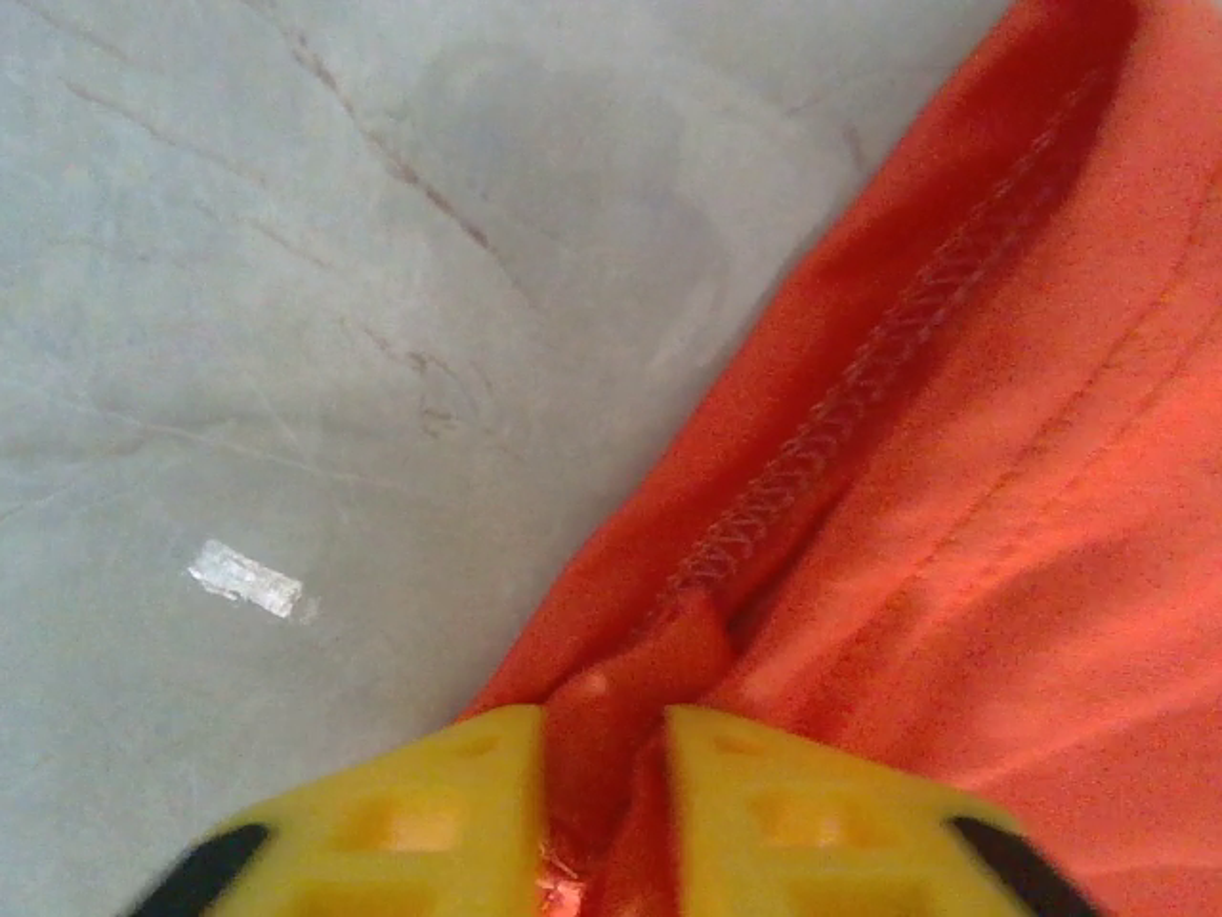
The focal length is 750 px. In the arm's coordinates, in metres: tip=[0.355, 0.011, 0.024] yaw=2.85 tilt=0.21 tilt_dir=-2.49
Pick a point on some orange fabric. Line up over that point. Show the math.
Orange fabric: at (923, 545)
Where the gripper would land: (606, 744)
Error right in the image ~ 0.037 m
Error up in the image ~ 0.026 m
Image right, in the arm's axes = (cos(yaw), sin(yaw)) = (cos(2.85), sin(2.85)) = (-0.958, 0.287)
Image up, in the arm's axes = (-sin(yaw), cos(yaw)) = (-0.287, -0.958)
Move = error right * image right + error up * image up = 0.037 * (-0.958, 0.287) + 0.026 * (-0.287, -0.958) = (-0.043, -0.014) m
Target = tip + move = (0.355, 0.011) + (-0.043, -0.014) = (0.312, -0.003) m
Distance to move = sqrt((-0.043)**2 + (-0.014)**2) = 0.045 m
Lined up before moving (within 0.02 m)? 0.045 >= 0.02, so no
